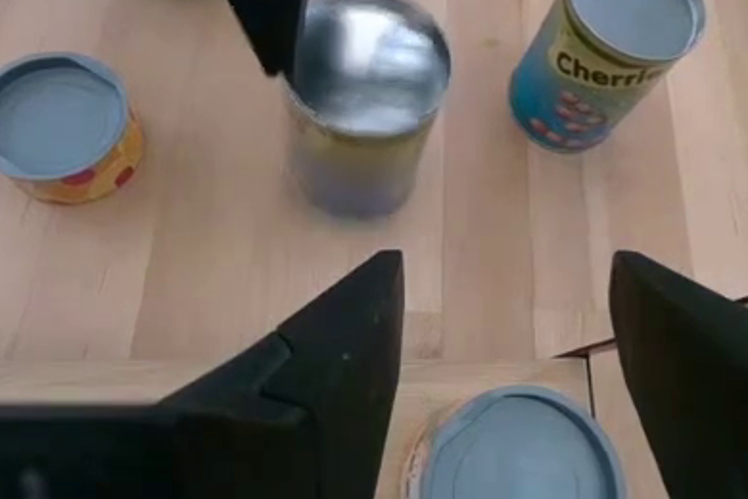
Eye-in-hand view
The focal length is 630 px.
left/right + up/down from the gripper's centerline to the pale-blue-topped can at 518,455
A rough figure will do.

Right by 11 millimeters / down by 92 millimeters.

What planar nudge makes the fingers point straight at the silver-topped can at 369,96? A rough figure will do.

Left by 41 millimeters / up by 3 millimeters.

State the lateral offset of the flat pineapple can at 54,125 with respect to the gripper tips. A rough figure will do.

Left by 189 millimeters.

How much more must the gripper move forward for its fingers to be level with the flat pineapple can at 54,125? A rough figure will do.

173 millimeters.

